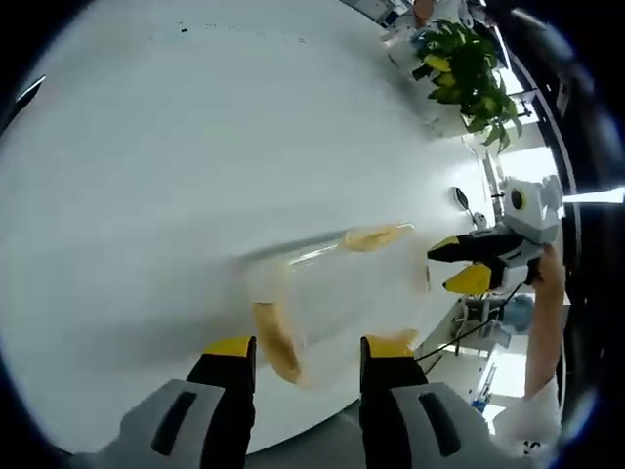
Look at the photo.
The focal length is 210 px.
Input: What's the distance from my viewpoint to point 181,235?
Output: 14.7 centimetres
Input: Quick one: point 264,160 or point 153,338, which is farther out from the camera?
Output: point 264,160
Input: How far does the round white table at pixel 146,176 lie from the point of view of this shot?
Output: 13.1 centimetres
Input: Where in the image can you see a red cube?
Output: This photo doesn't show any red cube.
